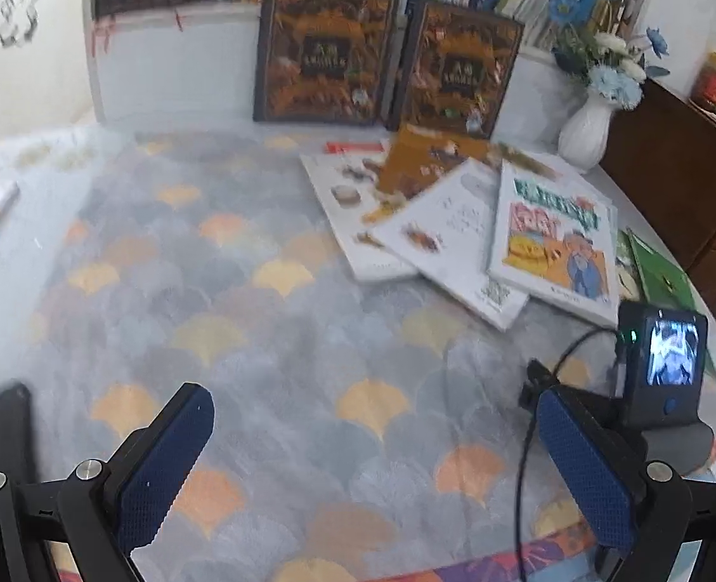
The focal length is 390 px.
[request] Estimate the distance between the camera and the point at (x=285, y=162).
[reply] around 19.2 in
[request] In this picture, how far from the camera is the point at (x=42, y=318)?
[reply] around 10.8 in
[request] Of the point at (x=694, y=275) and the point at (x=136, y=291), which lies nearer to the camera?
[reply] the point at (x=136, y=291)
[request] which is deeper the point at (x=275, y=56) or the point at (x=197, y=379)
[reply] the point at (x=275, y=56)
